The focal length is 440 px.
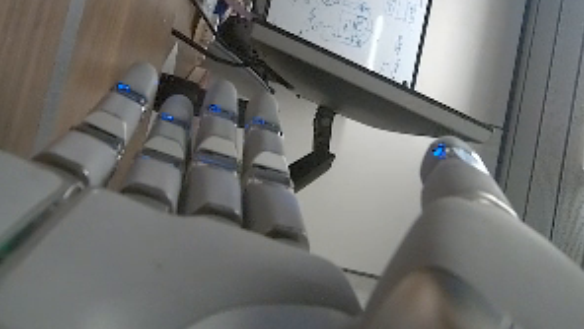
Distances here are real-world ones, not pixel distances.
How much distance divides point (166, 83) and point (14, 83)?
1.107 ft

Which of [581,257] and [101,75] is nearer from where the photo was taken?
[101,75]

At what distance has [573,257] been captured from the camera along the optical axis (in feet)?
5.85

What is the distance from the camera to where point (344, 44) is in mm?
2010

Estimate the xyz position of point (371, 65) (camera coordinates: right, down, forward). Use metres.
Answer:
(0.382, -0.440, 2.029)

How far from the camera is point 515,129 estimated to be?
2261 mm

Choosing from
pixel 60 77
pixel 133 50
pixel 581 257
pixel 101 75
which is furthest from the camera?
pixel 581 257

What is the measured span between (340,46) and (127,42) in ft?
5.76

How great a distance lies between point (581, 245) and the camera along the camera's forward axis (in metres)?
1.76

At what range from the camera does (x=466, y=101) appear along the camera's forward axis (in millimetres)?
2325

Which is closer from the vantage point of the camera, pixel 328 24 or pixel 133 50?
pixel 133 50

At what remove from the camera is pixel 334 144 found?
7.488 ft

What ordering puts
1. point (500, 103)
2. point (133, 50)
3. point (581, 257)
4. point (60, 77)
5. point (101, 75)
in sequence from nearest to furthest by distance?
point (60, 77) < point (101, 75) < point (133, 50) < point (581, 257) < point (500, 103)

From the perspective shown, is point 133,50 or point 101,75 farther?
point 133,50

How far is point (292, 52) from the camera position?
57.3 cm

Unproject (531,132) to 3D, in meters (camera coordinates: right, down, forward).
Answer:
(1.198, -0.153, 2.146)

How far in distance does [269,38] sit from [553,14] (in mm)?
2139

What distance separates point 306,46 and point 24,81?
411 millimetres

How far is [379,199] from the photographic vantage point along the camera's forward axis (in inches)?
91.77

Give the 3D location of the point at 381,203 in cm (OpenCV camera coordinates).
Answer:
(47.8, 18.1, 233.3)

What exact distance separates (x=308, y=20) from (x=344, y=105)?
4.679 feet

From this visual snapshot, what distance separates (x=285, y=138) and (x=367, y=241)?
0.67m

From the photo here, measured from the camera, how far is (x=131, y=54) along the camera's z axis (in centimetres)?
36.1
